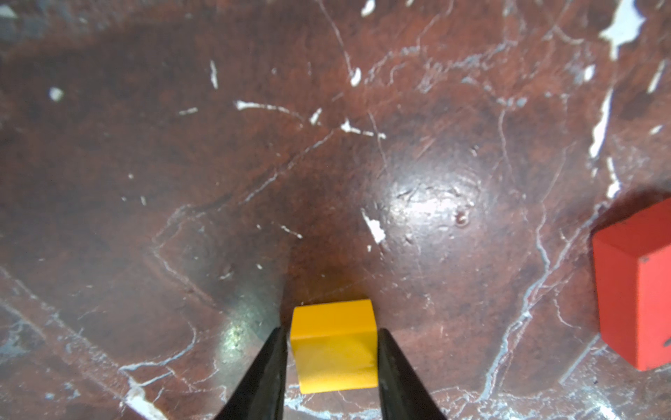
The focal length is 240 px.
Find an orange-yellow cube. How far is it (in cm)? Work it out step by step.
Pixel: (334, 330)
Edges: (292, 350), (377, 342)
Apparent size = sqrt((377 - 292)**2 + (350 - 342)**2) = 85 px
Actual size ~ 3.0 cm
Distance = focal length * actual size / apparent size = 240 * 3.0 / 85 = 8.5 cm
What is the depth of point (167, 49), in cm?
6.0
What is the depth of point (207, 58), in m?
0.061
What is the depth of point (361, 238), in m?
0.084
